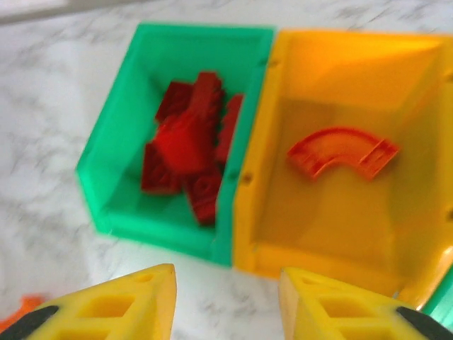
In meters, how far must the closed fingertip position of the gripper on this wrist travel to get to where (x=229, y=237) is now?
0.094

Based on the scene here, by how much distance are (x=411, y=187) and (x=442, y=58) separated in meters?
0.088

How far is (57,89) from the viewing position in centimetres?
34.3

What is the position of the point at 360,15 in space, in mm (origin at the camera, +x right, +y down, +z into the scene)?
(144, -168, 296)

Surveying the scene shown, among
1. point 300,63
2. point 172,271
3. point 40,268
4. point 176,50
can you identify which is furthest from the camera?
point 40,268

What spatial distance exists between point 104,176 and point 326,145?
18.5cm

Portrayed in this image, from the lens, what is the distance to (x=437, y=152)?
169 mm

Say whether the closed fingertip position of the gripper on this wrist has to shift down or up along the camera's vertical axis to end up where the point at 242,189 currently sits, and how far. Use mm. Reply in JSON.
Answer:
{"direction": "up", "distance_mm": 26}

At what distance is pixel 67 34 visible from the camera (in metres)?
0.373

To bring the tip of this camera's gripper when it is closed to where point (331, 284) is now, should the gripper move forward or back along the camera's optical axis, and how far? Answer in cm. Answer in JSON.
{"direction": "back", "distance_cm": 1.8}

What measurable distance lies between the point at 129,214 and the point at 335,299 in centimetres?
18.1

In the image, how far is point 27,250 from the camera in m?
0.275

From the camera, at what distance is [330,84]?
0.787 ft

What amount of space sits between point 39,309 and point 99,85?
1.049ft

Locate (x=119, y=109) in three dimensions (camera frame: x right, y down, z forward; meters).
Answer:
(-0.085, -0.050, 0.223)

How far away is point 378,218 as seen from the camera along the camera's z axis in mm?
223

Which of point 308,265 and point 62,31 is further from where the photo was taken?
point 62,31

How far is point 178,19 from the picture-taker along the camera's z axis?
34.4cm

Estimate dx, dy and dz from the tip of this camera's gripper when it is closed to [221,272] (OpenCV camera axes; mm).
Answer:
(-5, 48, 141)

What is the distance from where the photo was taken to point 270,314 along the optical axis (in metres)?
0.217

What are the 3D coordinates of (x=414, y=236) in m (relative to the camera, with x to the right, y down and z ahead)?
(0.119, 0.040, 0.175)

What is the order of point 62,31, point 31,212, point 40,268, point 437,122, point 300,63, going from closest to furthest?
point 437,122, point 300,63, point 40,268, point 31,212, point 62,31

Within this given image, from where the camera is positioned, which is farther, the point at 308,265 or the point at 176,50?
the point at 176,50

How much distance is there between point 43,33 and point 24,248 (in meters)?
0.294

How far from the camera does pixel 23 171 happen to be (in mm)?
309

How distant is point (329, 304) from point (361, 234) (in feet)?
0.561

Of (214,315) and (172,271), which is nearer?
(172,271)
